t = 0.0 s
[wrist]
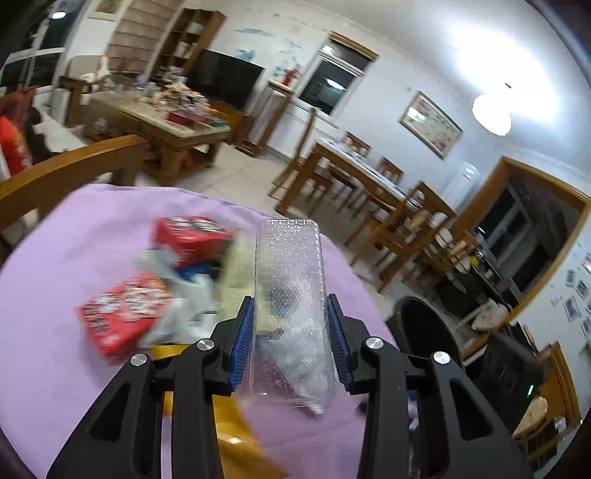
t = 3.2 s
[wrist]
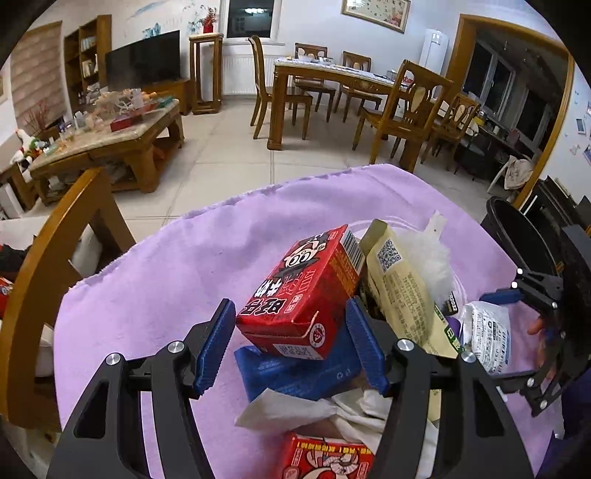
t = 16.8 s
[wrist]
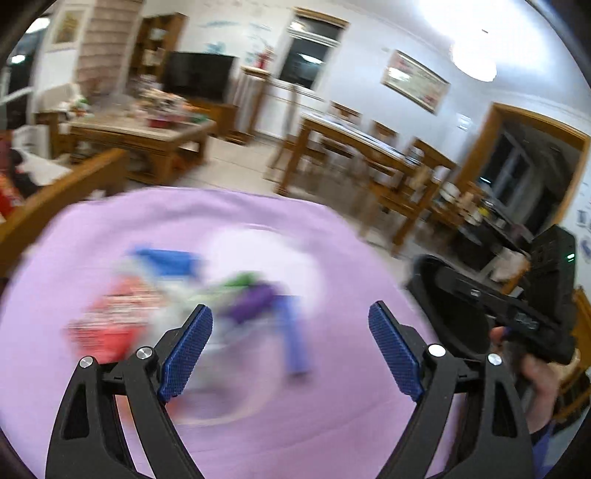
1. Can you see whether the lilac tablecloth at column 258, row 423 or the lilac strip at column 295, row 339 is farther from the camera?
the lilac strip
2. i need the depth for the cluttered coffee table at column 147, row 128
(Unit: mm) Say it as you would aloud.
one thousand two hundred fifty-one millimetres
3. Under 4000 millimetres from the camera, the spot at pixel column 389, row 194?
yes
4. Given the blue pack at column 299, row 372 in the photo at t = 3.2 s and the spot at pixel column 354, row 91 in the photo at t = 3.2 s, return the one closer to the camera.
the blue pack at column 299, row 372 in the photo at t = 3.2 s
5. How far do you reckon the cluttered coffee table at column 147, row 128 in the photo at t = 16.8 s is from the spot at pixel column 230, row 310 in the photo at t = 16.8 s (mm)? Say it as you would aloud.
one thousand seven hundred eleven millimetres
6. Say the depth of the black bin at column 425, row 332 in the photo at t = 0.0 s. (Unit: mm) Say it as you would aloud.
four hundred ninety-two millimetres
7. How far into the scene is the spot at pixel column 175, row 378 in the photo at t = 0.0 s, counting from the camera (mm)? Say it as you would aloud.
sixty millimetres
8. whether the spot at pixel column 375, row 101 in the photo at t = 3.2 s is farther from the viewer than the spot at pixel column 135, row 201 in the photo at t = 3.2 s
yes
